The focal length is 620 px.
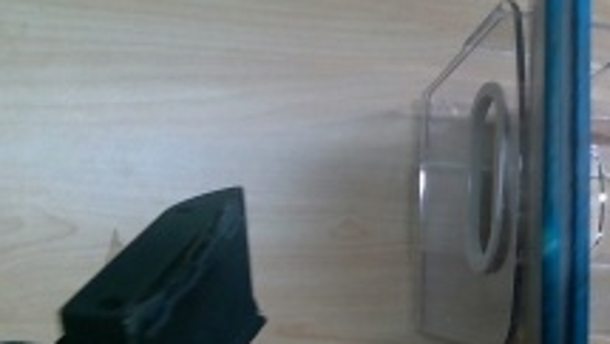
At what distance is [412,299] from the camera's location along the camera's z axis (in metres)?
0.357

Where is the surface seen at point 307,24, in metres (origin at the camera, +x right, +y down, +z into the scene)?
(0.004, -0.088, 0.381)

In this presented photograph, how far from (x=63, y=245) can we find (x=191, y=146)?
0.083 metres

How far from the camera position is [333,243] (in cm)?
35.9

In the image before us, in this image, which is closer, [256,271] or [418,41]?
[256,271]

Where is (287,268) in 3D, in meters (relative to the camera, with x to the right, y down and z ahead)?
(-0.008, 0.055, 0.354)

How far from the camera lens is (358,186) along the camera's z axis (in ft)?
1.202

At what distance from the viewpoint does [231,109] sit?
368mm

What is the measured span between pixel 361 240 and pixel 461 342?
0.282 ft

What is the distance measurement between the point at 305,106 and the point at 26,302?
0.179 metres

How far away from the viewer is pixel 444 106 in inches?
14.86

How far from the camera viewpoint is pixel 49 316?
0.340m

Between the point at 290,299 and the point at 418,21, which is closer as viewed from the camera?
the point at 290,299

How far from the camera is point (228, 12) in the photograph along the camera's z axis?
0.378 m

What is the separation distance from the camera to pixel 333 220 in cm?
36.2

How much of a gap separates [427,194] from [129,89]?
0.177 metres

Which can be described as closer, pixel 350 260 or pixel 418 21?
pixel 350 260

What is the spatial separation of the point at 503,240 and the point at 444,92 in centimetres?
16.4

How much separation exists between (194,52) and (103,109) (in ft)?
0.191

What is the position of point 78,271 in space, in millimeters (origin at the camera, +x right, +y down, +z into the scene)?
(-116, 53, 345)

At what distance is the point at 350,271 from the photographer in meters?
0.357
